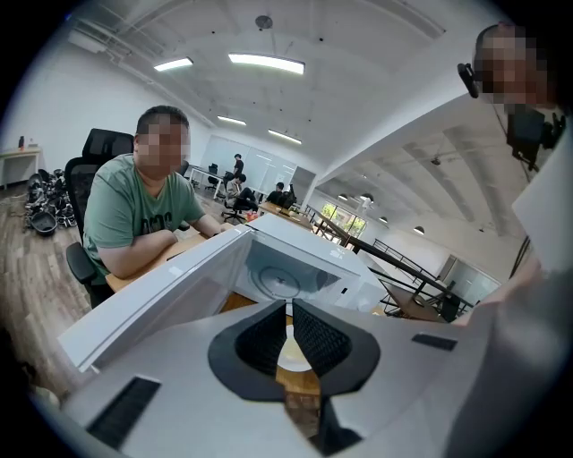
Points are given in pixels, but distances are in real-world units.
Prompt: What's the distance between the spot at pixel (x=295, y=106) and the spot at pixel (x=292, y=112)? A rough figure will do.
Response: They're about 0.4 metres apart.

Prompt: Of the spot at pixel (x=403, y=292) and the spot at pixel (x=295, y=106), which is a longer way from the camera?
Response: The spot at pixel (x=295, y=106) is the more distant one.

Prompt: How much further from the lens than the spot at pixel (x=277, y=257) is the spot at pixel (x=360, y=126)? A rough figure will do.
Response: Roughly 2.3 metres.

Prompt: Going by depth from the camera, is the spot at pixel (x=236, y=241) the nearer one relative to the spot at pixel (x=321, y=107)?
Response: yes

